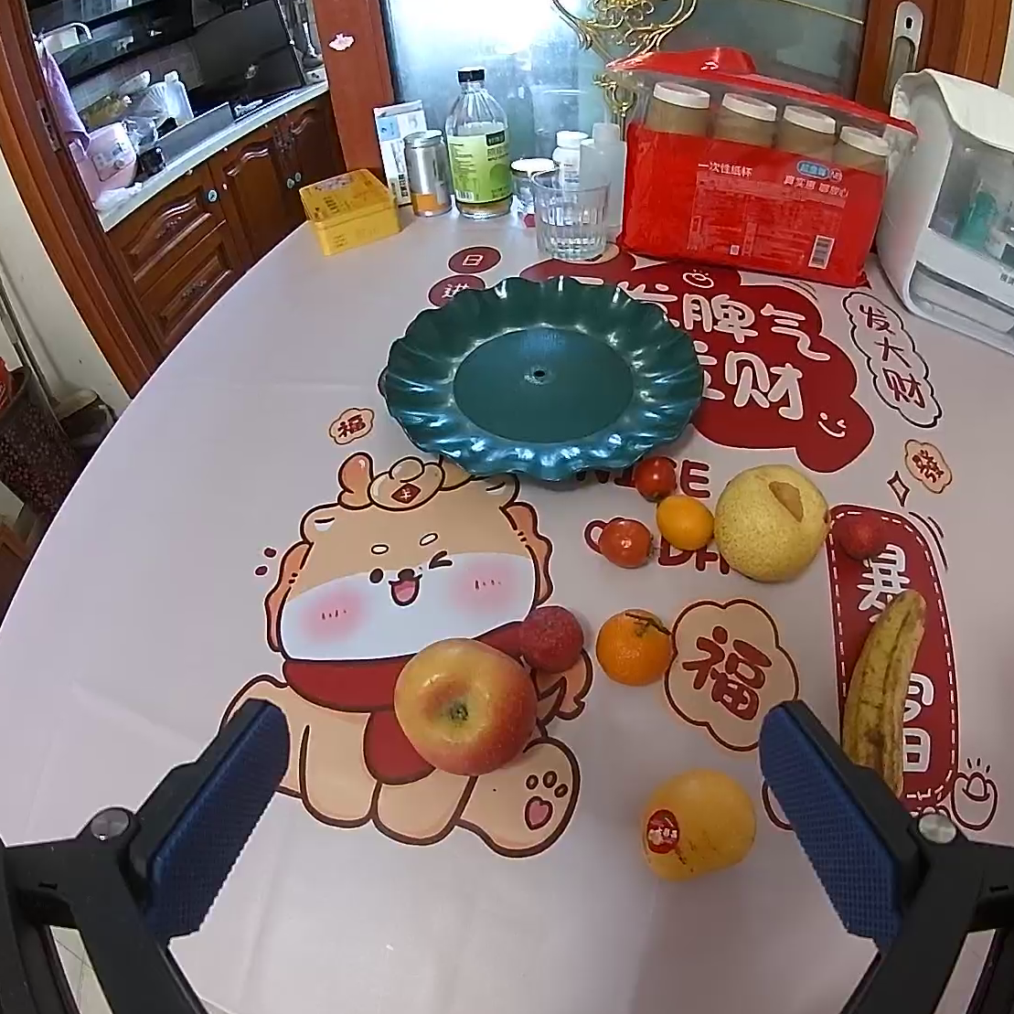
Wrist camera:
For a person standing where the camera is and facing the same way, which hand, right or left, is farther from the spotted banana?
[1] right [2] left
[2]
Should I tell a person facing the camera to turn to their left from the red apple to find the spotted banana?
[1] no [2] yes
[2]
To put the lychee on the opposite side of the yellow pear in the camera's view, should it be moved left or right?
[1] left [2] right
[2]
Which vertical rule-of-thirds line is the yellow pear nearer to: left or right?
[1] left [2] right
[2]
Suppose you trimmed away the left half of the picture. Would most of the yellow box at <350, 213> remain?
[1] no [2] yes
[1]
